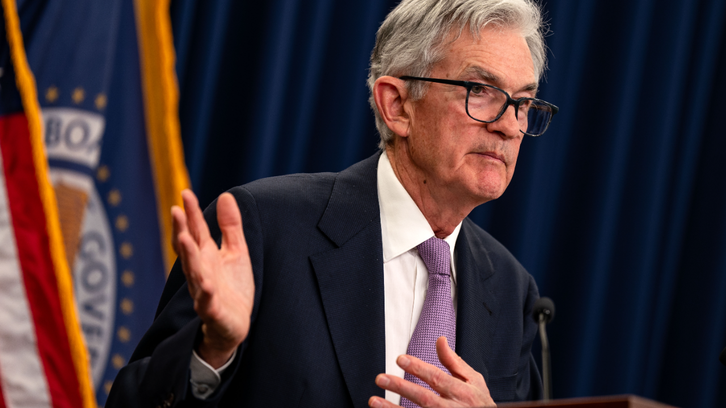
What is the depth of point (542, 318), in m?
4.140
